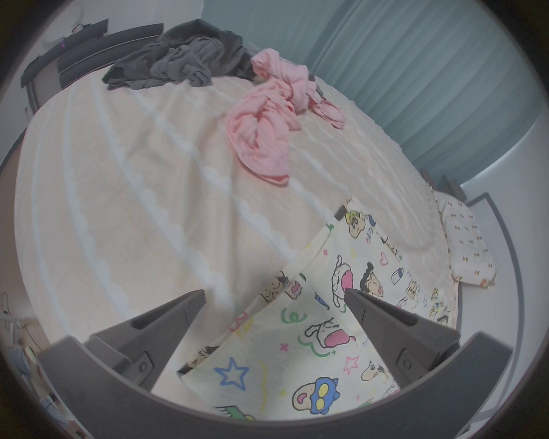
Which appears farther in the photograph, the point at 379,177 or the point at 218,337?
the point at 379,177

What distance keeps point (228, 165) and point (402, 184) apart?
58.1 centimetres

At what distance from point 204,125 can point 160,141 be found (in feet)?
0.219

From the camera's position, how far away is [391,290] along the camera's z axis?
7.29 inches

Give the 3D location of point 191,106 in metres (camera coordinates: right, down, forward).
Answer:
(-0.138, -0.189, 0.191)

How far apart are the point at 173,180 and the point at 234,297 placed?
0.132 metres

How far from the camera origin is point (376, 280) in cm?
18.1

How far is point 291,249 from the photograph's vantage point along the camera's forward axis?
156 millimetres

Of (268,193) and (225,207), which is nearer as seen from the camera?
(225,207)

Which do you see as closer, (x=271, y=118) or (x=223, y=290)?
(x=223, y=290)

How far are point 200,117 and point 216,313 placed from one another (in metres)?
0.256

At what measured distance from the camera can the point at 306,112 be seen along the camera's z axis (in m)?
0.331

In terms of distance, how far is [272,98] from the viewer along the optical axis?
0.213m

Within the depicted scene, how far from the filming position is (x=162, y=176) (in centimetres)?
13.5

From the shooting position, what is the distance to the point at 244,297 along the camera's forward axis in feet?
0.390

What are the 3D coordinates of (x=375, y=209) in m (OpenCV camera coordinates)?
(0.197, -0.019, 0.251)

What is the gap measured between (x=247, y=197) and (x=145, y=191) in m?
0.111

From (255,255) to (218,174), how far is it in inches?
3.92

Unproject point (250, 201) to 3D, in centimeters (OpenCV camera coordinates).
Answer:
(-2.6, -2.0, 16.3)

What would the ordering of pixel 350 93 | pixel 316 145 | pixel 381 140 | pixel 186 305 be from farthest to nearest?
pixel 350 93 > pixel 381 140 > pixel 316 145 > pixel 186 305

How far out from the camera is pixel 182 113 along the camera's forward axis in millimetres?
180

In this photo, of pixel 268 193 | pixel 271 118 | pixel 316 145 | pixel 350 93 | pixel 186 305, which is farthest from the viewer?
pixel 350 93

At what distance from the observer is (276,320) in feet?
0.357
